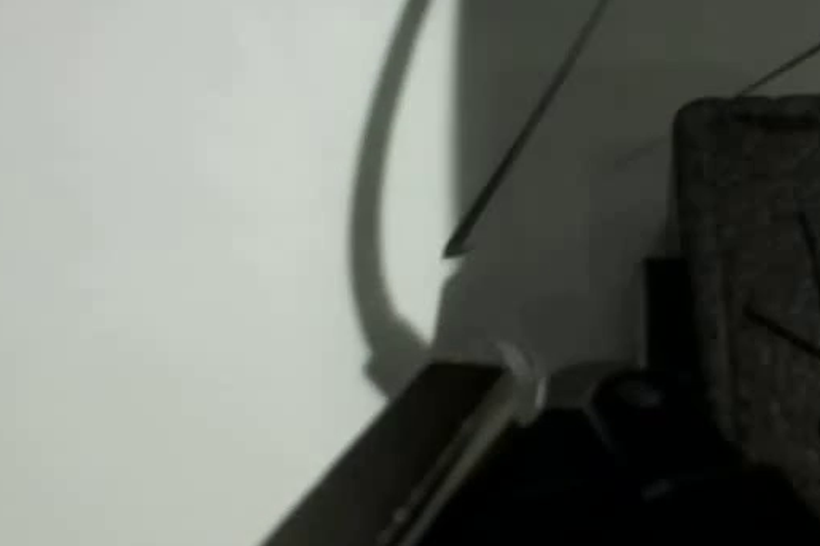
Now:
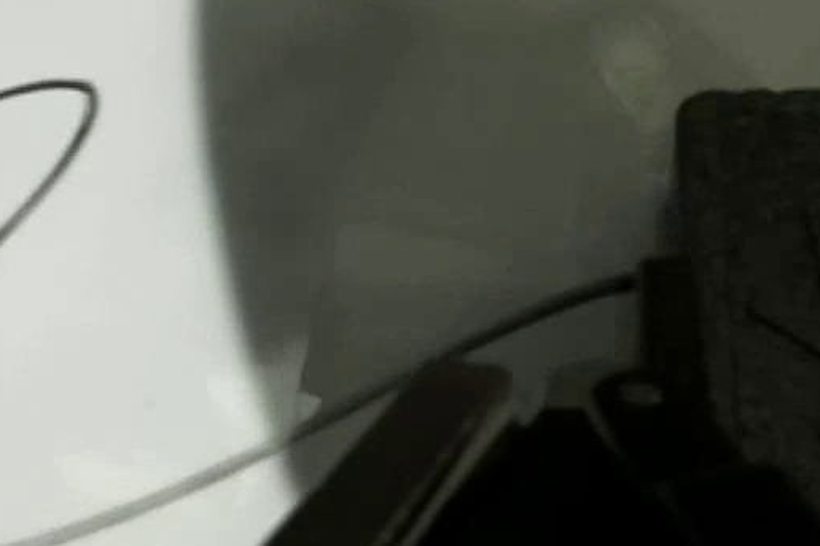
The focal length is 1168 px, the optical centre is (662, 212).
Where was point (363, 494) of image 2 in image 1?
on the gripper
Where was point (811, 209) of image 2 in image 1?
moved
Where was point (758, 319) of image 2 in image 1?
moved
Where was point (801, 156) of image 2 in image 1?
moved
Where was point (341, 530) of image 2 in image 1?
on the gripper
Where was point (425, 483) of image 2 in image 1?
on the gripper
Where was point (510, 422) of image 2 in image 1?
on the gripper
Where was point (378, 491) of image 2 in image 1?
on the gripper
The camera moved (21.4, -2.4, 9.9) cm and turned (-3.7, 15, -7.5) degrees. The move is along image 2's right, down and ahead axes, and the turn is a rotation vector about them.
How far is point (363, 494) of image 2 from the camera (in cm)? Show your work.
In image 1: it moves with the camera, so can't triangulate
Estimated depth ≈ 10.5 cm
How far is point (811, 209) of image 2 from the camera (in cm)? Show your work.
In image 1: it moved, so can't triangulate
Estimated depth ≈ 17.3 cm
